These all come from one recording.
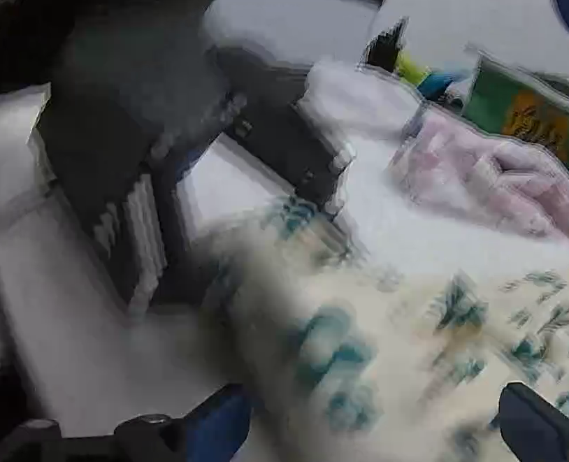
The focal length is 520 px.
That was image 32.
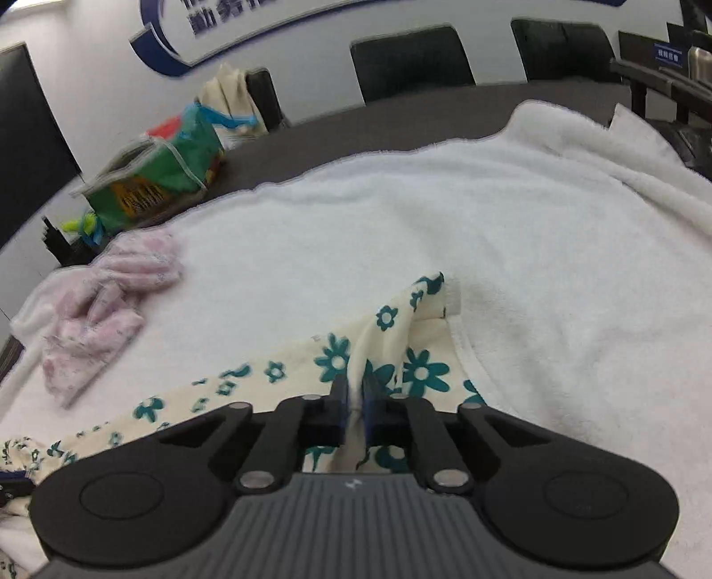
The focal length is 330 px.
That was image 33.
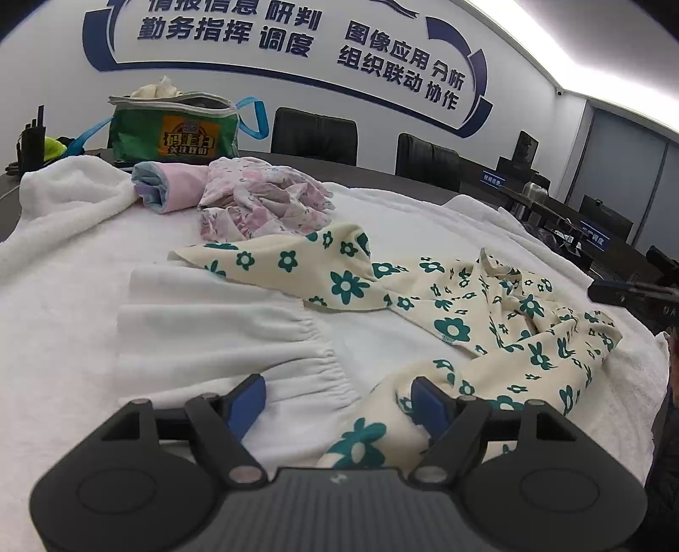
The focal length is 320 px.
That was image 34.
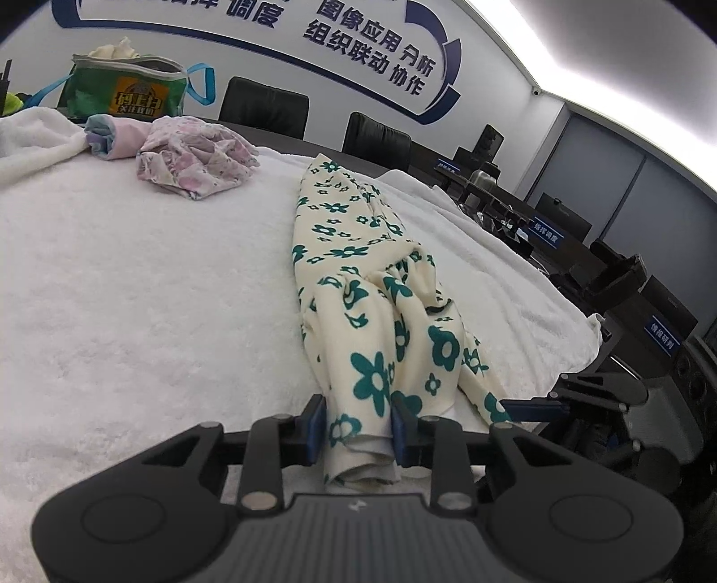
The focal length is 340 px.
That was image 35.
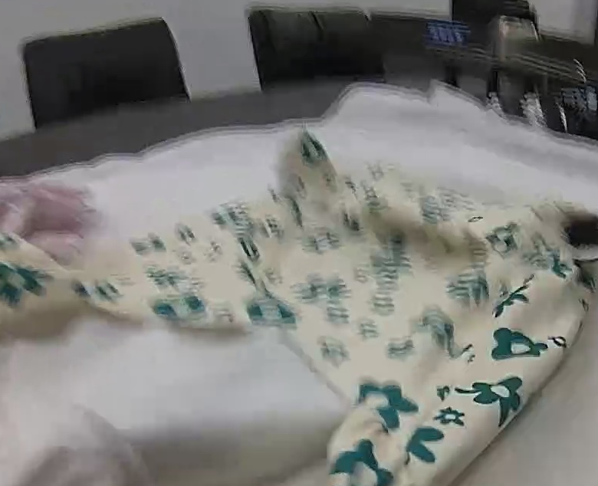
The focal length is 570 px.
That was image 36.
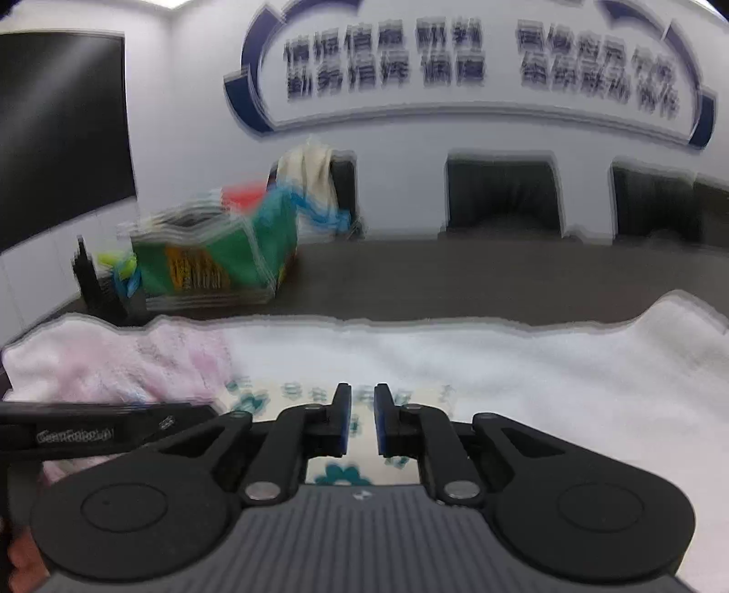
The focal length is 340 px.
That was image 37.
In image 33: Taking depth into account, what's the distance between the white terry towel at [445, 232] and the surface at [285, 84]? 2223 mm
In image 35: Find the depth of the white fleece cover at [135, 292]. 171 mm
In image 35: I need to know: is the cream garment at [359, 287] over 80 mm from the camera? Yes
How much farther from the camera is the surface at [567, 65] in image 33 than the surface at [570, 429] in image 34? 758 mm
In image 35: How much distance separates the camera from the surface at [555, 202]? 2239 mm
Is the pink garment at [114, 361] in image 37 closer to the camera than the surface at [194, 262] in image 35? No
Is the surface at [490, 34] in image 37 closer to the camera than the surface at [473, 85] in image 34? Yes
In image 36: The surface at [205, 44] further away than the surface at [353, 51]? Yes
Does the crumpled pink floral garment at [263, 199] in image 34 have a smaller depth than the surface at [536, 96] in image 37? Yes
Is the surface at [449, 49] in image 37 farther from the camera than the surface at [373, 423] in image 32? Yes
